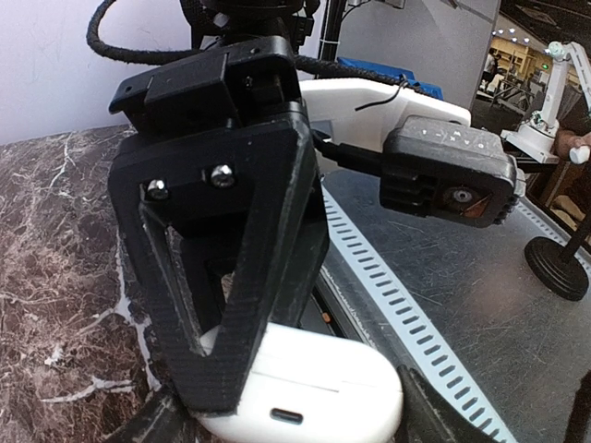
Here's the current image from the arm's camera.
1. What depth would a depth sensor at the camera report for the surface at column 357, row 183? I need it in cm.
Roughly 42.0 centimeters from the viewpoint.
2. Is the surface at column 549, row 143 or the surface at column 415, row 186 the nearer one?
the surface at column 415, row 186
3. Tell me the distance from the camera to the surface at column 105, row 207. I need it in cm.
Depth: 31.7 centimeters.
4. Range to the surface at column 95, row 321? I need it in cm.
Looks like 20.6 centimeters.
